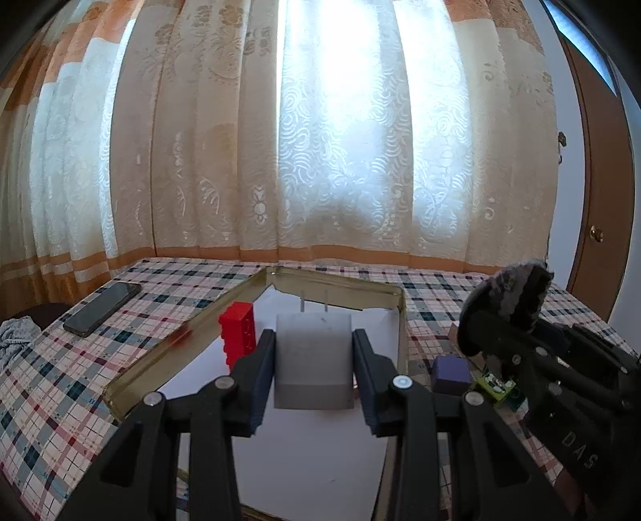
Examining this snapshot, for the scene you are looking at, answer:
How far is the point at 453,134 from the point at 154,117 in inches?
25.07

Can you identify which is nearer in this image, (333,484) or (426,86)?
(333,484)

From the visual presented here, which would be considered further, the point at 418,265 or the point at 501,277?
the point at 418,265

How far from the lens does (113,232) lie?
17.46 inches

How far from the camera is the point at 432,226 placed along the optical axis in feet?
1.533

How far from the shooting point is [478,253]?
0.487 meters

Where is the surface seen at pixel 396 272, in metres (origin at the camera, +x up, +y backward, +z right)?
(0.003, -0.487, 0.171)

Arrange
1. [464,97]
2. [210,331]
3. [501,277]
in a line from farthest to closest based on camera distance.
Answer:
[464,97] → [210,331] → [501,277]

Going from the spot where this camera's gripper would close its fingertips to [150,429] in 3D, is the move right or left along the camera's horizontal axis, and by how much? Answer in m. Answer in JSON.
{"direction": "left", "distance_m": 0.048}

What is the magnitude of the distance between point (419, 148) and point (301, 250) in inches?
12.65

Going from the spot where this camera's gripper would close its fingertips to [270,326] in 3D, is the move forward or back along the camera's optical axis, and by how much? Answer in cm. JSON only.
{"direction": "forward", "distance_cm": 15.8}

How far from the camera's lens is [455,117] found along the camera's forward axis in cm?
35.3

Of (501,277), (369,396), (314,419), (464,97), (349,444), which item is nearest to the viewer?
(369,396)

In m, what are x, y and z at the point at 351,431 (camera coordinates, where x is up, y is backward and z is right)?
(-0.121, -0.159, 0.029)

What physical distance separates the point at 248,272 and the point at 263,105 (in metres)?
0.322

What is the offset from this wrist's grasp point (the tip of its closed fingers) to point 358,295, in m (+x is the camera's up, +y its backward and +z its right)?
(0.005, -0.198, 0.061)

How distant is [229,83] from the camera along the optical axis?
1.172ft

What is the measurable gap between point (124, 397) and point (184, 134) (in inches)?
19.07

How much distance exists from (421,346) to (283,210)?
343 millimetres

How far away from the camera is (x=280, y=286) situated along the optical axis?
361 mm

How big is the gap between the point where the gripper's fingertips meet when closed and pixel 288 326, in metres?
0.023

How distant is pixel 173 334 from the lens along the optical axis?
0.617ft

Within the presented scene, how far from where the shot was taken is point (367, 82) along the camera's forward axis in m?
0.354

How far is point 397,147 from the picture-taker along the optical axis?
39.1 centimetres

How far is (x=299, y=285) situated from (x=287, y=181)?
0.677ft

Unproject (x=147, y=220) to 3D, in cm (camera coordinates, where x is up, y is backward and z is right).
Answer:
(12.7, -47.1, -39.0)

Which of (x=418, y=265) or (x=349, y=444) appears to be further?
(x=418, y=265)
